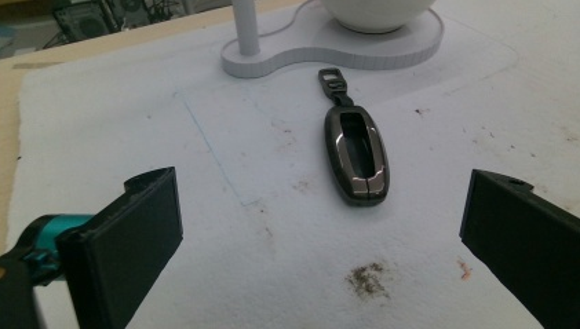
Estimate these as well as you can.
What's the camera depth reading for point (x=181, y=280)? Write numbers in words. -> seventeen centimetres
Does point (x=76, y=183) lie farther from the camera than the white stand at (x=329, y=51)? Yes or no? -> no
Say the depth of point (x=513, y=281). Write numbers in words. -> eight centimetres
